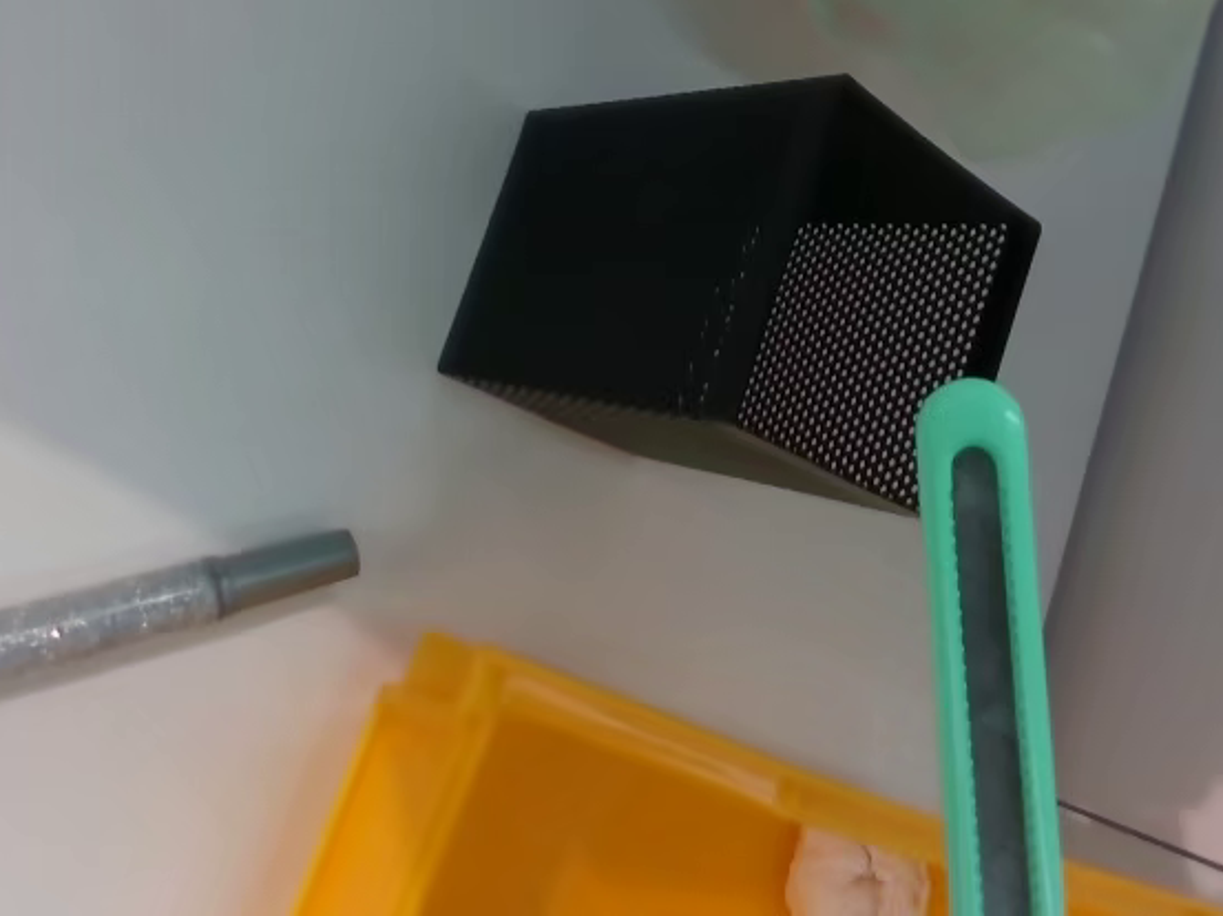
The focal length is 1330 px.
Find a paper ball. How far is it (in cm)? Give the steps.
Location: (854, 879)
Edge pixels: (788, 871), (927, 871)
Size in the image = 927 - 788 = 139 px
True size ≈ 4.1 cm
Distance = focal length · true size / size in the image = 1330 · 4.1 / 139 = 39.2 cm
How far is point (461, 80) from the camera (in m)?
0.325
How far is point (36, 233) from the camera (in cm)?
26.8
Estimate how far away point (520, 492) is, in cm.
34.6
